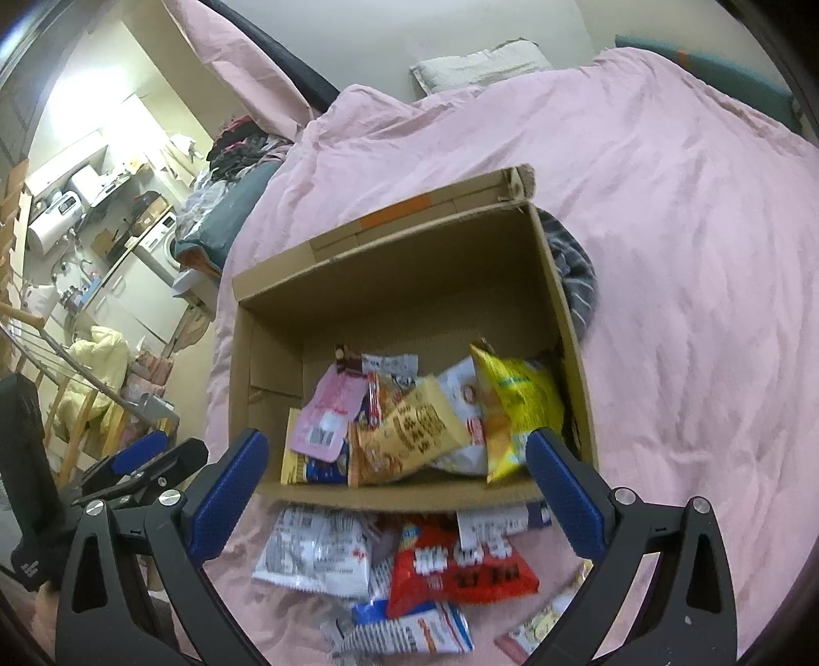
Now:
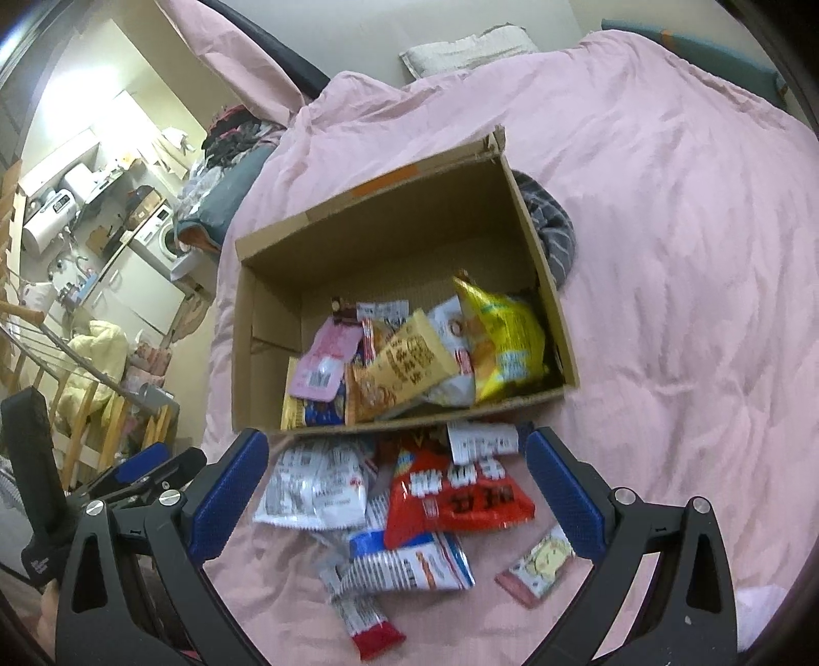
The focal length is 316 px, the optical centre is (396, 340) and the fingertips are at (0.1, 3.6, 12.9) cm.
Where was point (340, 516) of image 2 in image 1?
[342, 584]
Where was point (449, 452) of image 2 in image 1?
[456, 527]
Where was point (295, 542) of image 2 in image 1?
[295, 593]
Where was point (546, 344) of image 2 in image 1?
[565, 417]
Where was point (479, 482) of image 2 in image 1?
[486, 562]
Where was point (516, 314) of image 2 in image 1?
[536, 388]
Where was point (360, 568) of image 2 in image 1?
[362, 634]
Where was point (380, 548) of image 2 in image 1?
[383, 618]
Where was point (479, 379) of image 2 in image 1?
[492, 455]
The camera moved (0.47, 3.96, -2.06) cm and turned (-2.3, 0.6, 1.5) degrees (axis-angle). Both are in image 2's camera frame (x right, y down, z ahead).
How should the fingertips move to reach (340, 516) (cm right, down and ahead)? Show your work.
Match in image 1: (342, 584)
Lens distortion: too large to triangulate
Depth ≈ 19.7 cm
Right of the camera ≈ -4.0 cm
Down from the camera ≈ 12.5 cm
Offset = (right, down, depth) - fingertips = (-4.0, 12.5, 19.7) - (0.1, 3.6, 12.9) = (-4.1, 8.9, 6.8) cm
Between the fingers? no
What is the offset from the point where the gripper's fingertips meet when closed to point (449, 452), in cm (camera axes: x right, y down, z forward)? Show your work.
Match in image 1: (456, 527)
Lens distortion: too large to triangulate
Depth ≈ 21.0 cm
Right of the camera ≈ 3.7 cm
Down from the camera ≈ 7.8 cm
Offset = (right, down, depth) - fingertips = (3.7, 7.8, 21.0) - (0.1, 3.6, 12.9) = (3.6, 4.2, 8.1) cm
Between the fingers? no
